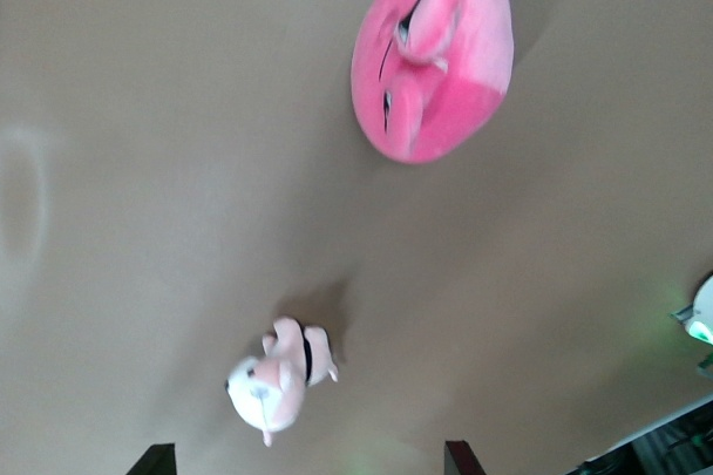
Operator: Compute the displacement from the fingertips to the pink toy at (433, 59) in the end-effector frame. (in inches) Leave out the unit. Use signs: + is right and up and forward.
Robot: 3.3, 8.3, 8.4
